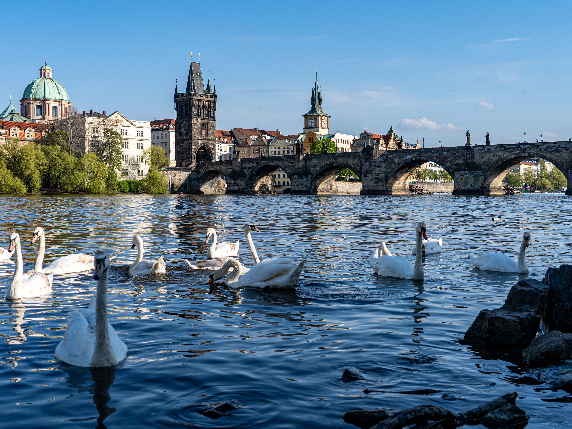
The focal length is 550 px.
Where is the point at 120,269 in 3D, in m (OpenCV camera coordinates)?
(-3.08, 1.01, 10.25)

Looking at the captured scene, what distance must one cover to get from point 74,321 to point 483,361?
12.5 ft

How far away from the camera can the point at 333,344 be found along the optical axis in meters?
5.56

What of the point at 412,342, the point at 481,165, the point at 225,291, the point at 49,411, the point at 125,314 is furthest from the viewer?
the point at 481,165

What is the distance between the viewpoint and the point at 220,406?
396 cm

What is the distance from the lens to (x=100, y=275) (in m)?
4.65

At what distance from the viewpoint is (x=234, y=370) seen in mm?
4781

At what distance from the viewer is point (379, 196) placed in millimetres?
72800

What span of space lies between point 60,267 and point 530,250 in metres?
10.4

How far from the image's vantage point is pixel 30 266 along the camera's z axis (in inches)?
407

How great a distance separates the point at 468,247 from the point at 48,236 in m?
11.8

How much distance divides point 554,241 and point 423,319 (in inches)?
408

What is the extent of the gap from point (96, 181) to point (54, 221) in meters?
42.1

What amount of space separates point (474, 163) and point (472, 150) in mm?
1588

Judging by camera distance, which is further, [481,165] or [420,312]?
[481,165]

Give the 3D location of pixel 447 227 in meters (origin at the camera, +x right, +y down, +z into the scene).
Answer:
(6.06, 0.49, 20.90)

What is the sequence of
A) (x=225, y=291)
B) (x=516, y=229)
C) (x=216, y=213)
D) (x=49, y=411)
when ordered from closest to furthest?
1. (x=49, y=411)
2. (x=225, y=291)
3. (x=516, y=229)
4. (x=216, y=213)

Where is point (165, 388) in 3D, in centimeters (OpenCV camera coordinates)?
(-95, 137, 436)

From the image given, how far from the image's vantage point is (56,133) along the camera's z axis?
7143cm

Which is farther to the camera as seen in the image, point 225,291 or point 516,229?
point 516,229

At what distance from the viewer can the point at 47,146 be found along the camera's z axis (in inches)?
2497

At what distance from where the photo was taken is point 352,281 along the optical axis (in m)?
9.17

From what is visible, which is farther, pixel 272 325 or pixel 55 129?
pixel 55 129
